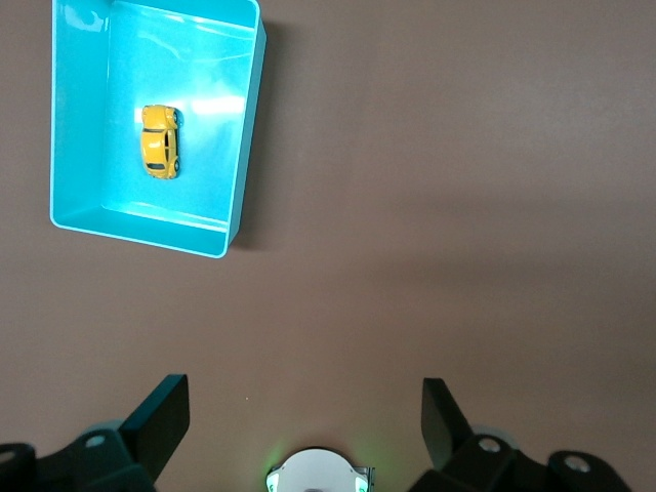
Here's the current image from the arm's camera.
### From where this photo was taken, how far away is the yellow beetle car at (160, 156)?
Approx. 0.566 metres.

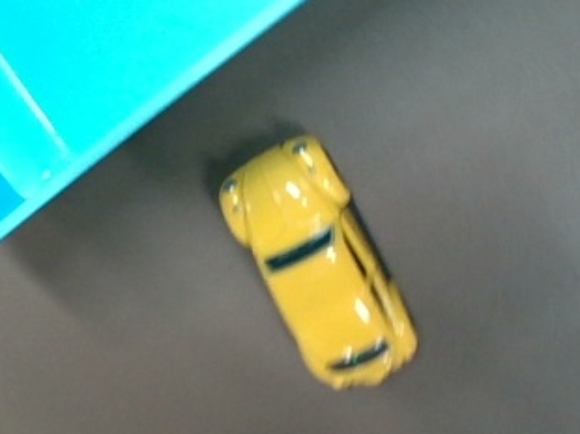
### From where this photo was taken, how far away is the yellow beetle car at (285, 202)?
Approx. 0.287 metres.

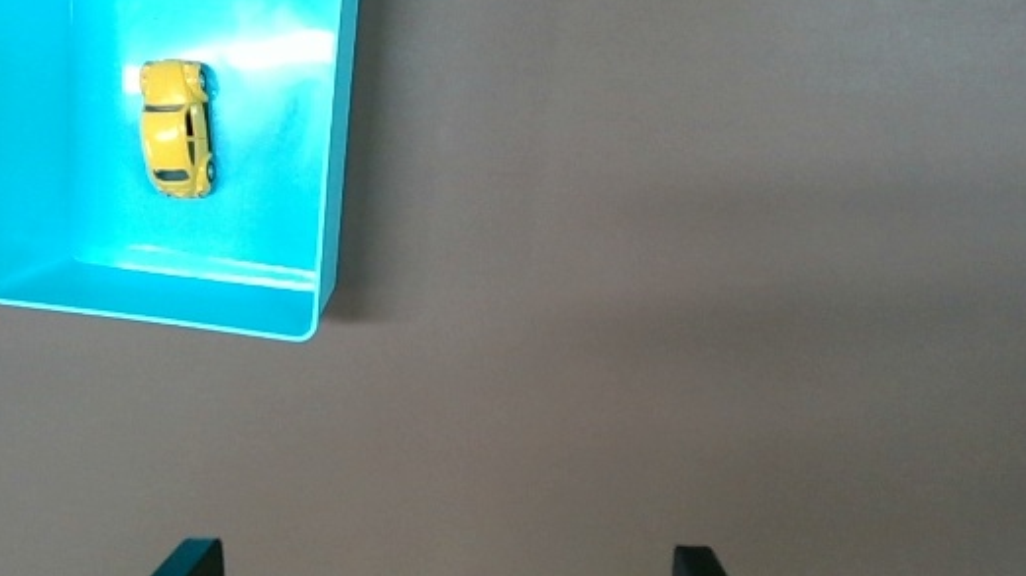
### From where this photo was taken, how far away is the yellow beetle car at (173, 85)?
Approx. 0.570 metres.

